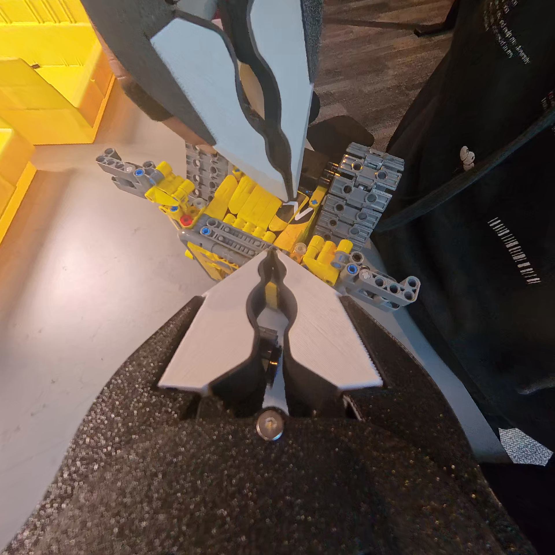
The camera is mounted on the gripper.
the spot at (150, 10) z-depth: 7.8 centimeters.
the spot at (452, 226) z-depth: 18.3 centimeters.
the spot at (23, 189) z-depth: 28.5 centimeters.
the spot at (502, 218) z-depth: 15.3 centimeters.
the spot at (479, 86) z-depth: 15.0 centimeters.
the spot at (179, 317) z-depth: 8.6 centimeters.
